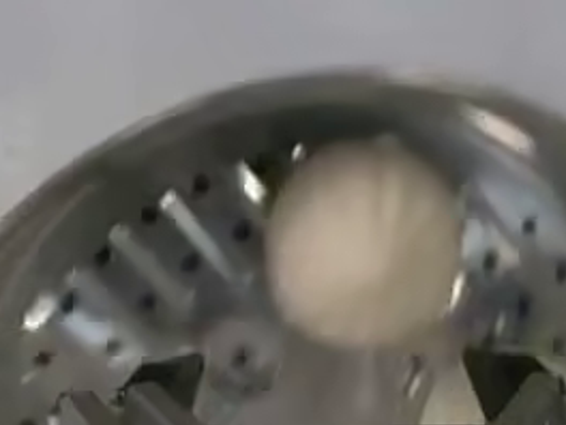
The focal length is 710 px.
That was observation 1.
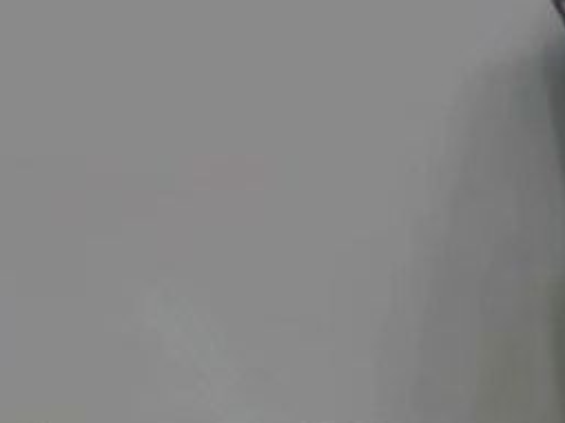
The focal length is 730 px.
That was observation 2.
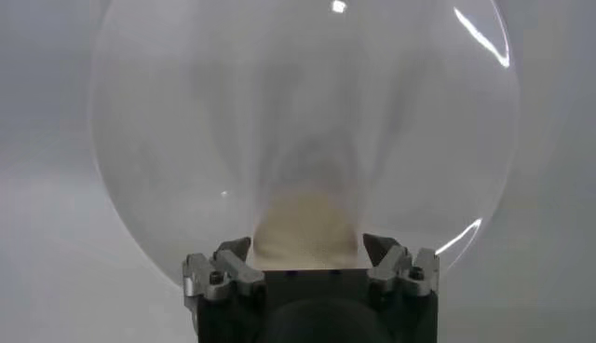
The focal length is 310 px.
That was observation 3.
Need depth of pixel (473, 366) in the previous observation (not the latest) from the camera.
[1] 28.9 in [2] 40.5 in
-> [1]
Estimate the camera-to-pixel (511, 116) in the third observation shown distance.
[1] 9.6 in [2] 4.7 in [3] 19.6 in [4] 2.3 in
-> [1]
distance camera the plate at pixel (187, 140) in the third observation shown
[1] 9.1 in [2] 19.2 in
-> [1]
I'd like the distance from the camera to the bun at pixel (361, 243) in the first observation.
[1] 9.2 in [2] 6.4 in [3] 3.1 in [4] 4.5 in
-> [1]
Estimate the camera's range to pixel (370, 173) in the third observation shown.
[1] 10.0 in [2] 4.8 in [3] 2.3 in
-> [1]
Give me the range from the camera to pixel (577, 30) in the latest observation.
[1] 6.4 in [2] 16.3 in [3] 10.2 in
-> [3]
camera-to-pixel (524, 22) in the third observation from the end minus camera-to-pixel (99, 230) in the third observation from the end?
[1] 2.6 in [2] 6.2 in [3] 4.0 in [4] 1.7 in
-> [2]
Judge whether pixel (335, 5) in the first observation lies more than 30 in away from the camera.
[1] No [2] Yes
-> [1]
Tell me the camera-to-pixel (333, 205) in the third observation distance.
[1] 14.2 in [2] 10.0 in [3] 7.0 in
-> [2]
